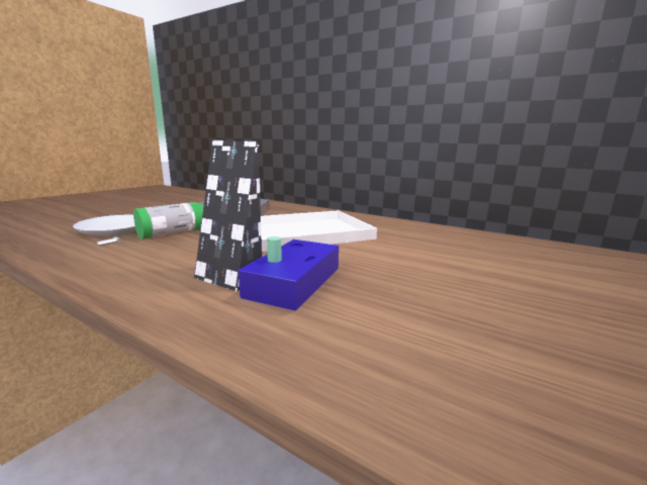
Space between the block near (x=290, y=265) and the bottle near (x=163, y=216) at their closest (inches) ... 10.0
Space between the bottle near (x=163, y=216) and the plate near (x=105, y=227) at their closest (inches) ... 0.3
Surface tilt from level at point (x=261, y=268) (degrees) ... 0
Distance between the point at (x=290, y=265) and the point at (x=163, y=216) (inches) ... 13.5
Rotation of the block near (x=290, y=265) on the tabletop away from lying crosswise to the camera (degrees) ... 68
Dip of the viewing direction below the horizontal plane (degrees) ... 17
